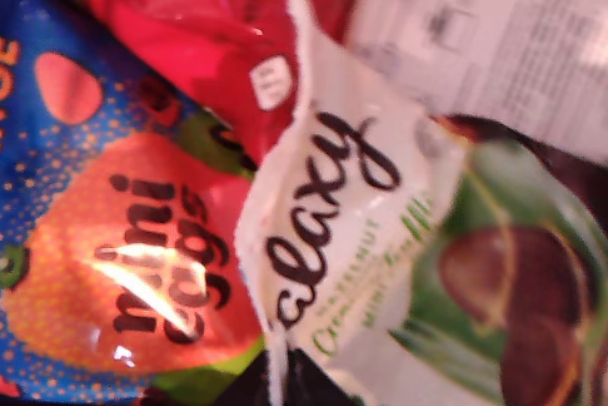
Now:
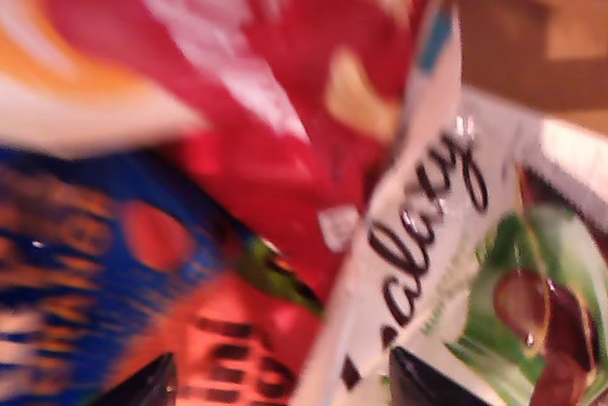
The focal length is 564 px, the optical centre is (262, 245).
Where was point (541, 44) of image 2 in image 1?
out of view
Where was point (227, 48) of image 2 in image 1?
out of view
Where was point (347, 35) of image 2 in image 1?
out of view
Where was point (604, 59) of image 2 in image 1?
out of view
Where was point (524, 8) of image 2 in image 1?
out of view
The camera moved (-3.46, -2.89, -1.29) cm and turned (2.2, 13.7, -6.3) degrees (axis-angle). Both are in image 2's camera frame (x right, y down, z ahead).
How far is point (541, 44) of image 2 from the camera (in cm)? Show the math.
Same point in image 1: out of view, so can't triangulate
Depth ~ 19.4 cm
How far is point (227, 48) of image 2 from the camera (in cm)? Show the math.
Same point in image 1: out of view, so can't triangulate
Depth ~ 12.1 cm
